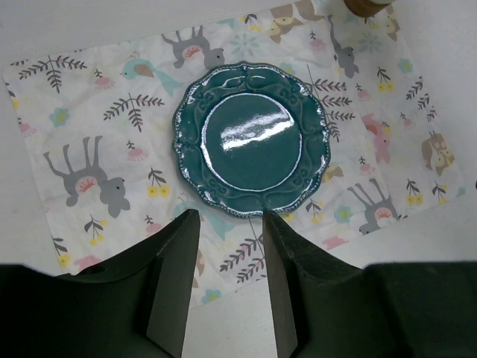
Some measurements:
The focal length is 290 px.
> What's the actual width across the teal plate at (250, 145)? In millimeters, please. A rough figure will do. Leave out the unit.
203
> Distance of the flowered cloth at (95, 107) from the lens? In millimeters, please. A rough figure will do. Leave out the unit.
361
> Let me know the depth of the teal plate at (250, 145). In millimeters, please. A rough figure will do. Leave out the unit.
383
